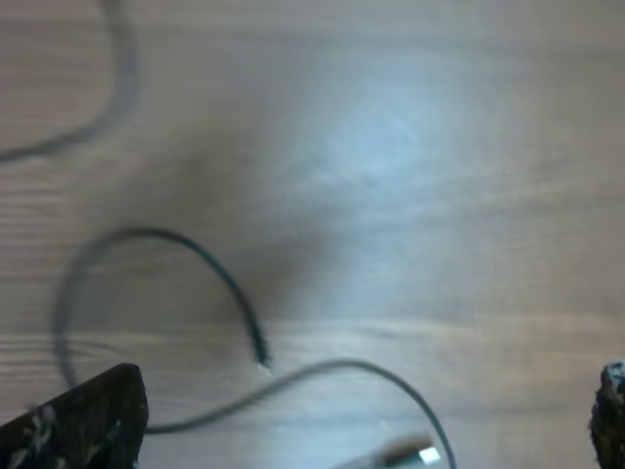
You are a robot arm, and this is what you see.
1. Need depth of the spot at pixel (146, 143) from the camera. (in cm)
Approximately 35.7 centimetres.
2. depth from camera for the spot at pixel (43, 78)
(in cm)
Roughly 35.1 centimetres from the viewpoint.
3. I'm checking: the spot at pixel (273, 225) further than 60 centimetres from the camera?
No.
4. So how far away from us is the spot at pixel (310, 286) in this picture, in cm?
I'd say 37.2 centimetres.
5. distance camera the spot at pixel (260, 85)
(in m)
About 0.357 metres from the camera.
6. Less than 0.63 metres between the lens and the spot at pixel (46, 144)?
Yes.
